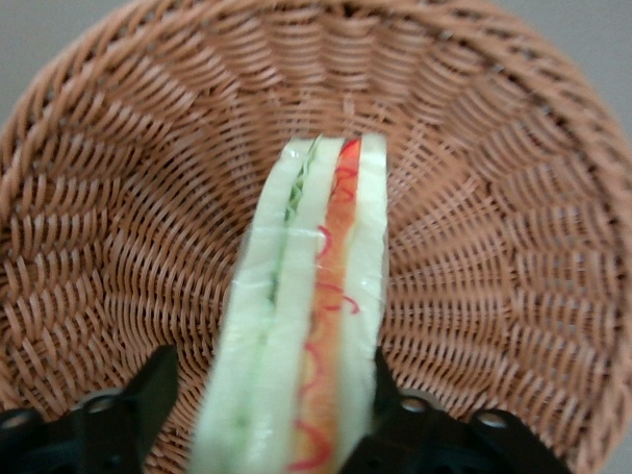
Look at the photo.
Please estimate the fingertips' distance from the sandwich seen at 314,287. My estimate: 4.1 cm.
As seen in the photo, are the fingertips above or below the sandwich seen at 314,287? In the photo, the fingertips are below the sandwich seen at 314,287.
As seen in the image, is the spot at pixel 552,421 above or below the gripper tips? The spot at pixel 552,421 appears below the gripper tips in the image.
